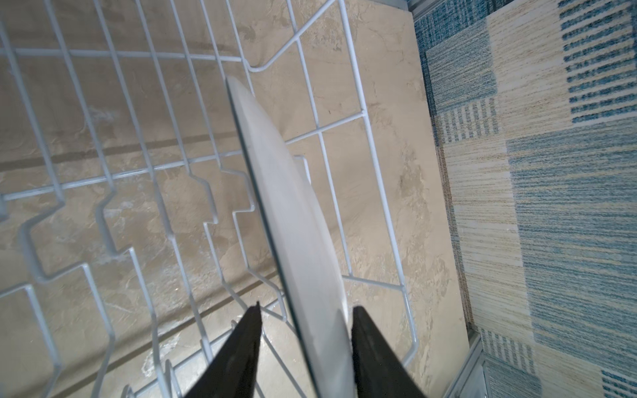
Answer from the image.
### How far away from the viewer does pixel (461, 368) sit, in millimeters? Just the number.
489

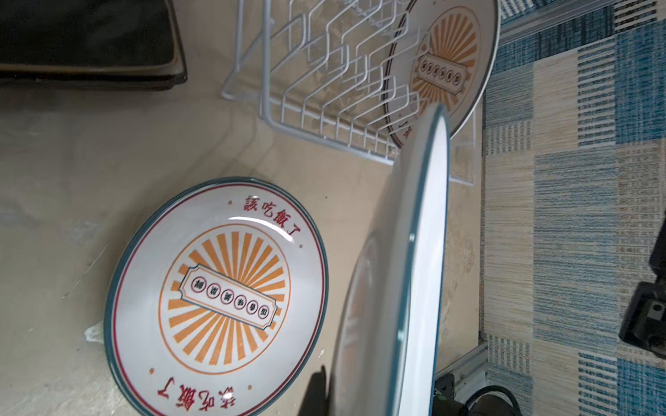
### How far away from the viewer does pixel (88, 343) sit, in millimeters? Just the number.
213

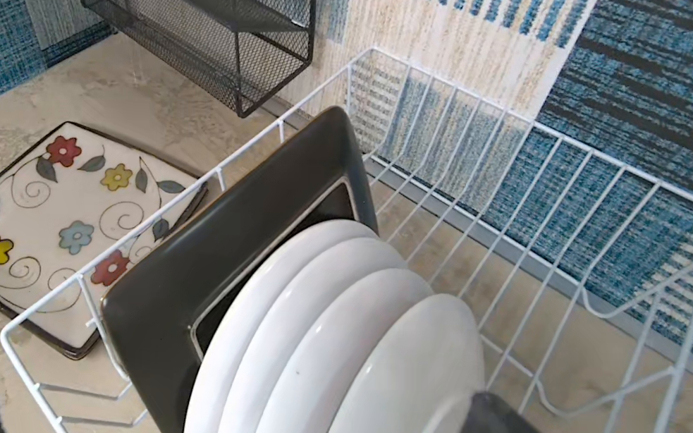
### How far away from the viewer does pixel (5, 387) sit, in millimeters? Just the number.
370

